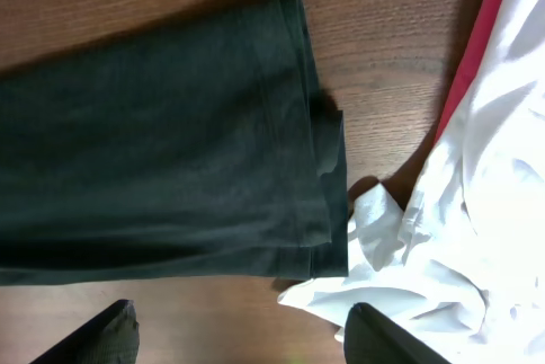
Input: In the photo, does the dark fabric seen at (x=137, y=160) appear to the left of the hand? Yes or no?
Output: yes
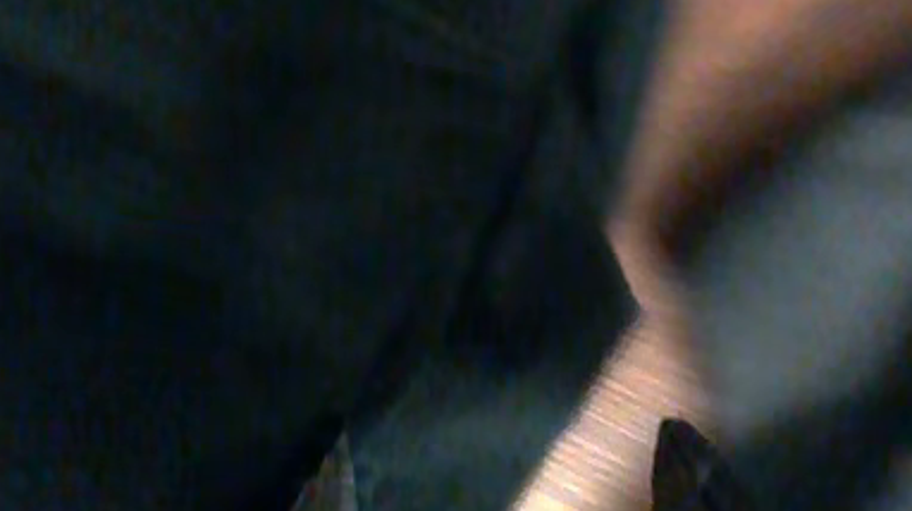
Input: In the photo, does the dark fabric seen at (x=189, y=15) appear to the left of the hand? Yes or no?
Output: yes
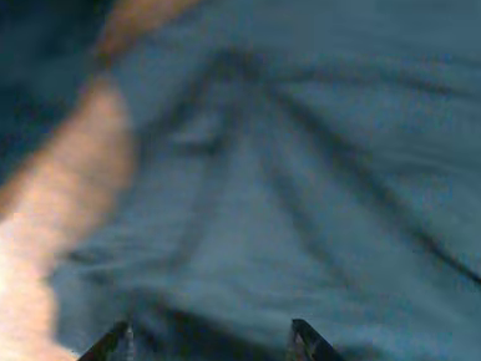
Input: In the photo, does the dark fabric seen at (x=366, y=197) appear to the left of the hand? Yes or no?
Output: no
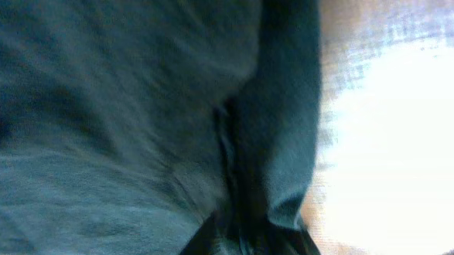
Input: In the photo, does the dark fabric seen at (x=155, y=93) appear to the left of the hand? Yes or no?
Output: yes
